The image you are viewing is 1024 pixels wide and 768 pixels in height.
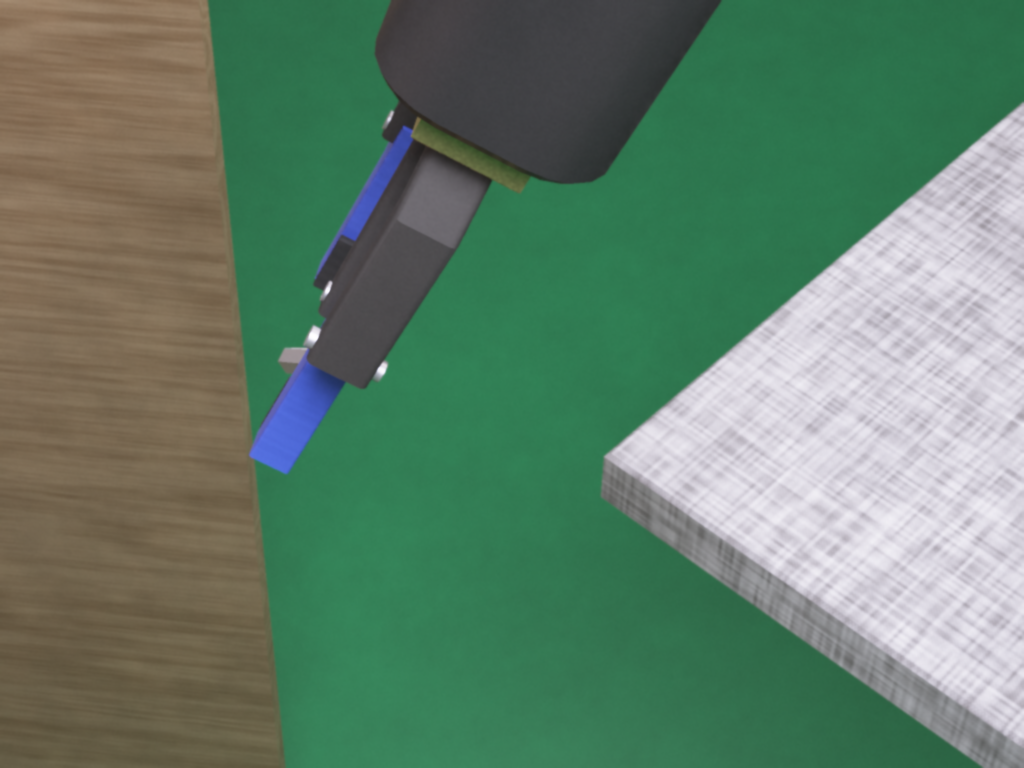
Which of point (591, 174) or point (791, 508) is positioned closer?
point (591, 174)

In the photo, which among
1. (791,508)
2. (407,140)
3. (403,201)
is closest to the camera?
(403,201)

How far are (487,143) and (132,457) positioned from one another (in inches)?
31.09

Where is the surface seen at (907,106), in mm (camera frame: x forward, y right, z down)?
(2106, 379, -266)

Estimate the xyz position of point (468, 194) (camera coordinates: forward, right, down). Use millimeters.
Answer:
(400, -8, -34)

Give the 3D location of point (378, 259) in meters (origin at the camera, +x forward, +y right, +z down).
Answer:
(0.406, -0.025, -0.023)

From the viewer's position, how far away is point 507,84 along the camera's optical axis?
1.232 ft

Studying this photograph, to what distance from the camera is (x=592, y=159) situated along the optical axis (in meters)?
0.387

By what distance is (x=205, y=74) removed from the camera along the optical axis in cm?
94.5

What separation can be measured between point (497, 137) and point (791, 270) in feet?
5.221

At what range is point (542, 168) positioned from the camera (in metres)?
0.385

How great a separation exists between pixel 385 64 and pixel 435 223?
1.26 inches

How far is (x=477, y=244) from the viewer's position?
196.7 centimetres

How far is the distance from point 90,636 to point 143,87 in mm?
427

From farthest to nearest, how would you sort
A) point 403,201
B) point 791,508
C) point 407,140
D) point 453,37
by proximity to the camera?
point 791,508, point 407,140, point 403,201, point 453,37

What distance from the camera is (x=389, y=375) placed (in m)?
1.858

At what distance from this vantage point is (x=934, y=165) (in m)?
2.050

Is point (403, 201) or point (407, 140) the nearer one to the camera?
point (403, 201)

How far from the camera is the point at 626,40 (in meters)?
0.367

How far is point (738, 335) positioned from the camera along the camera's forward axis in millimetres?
1898

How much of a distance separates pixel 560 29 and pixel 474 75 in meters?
0.018

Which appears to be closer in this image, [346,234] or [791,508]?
[346,234]

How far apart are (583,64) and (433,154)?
4.0 centimetres
